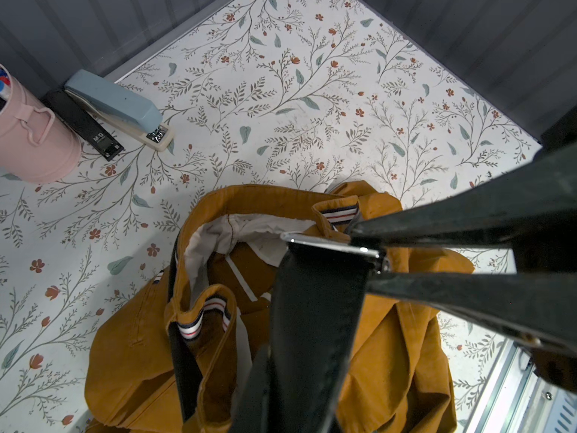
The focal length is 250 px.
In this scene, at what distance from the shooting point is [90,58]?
380 millimetres

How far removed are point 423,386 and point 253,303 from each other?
8.99 inches

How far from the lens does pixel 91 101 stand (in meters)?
0.35

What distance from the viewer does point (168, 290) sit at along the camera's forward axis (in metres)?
0.26

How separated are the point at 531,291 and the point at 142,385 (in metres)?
0.31

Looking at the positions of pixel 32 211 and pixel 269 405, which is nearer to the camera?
pixel 269 405

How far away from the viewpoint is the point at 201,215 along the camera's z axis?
30.2 cm

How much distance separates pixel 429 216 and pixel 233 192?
271 mm

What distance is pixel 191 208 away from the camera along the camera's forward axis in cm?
37.0

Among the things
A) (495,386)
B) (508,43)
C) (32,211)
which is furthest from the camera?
(508,43)

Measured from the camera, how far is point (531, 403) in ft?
1.19

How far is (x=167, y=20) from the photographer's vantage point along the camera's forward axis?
436 mm

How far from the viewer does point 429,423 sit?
30.2 centimetres

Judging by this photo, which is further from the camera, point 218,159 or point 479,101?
point 479,101

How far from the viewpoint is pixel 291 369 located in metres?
0.07

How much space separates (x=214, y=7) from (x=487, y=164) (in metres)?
0.58

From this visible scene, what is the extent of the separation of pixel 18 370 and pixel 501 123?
83.3 centimetres

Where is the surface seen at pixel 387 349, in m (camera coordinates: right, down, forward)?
(0.118, 0.149, 0.304)

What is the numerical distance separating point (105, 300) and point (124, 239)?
0.252ft

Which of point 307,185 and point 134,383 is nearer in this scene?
point 134,383

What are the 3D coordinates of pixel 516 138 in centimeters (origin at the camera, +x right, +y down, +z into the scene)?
(43.8, -14.1, 49.0)

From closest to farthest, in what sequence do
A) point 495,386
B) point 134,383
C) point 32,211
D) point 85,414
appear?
1. point 134,383
2. point 85,414
3. point 32,211
4. point 495,386

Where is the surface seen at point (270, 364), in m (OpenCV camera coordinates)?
(-0.006, 0.043, 0.079)
